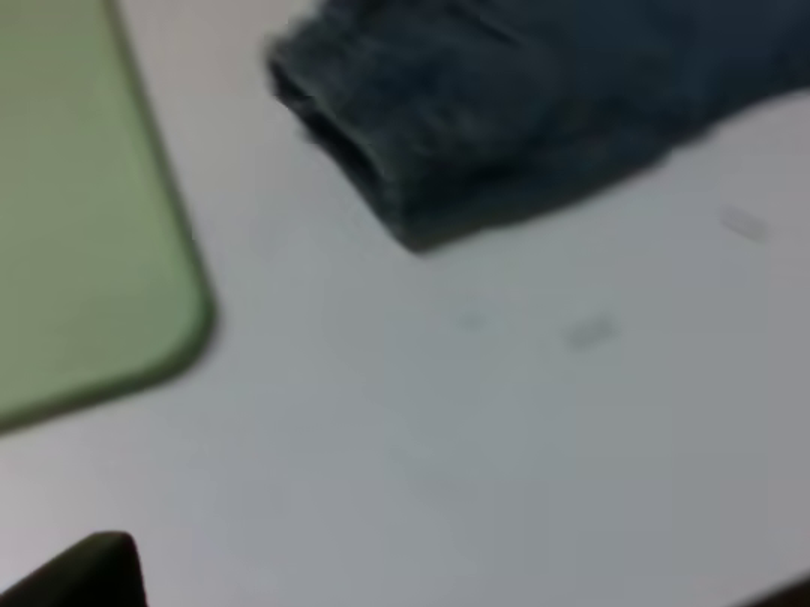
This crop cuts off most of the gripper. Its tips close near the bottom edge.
Needed: the hand-frame displacement taking the fingertips to the shorts seen at 555,90.
Right 32 mm, up 24 mm, forward 361 mm.
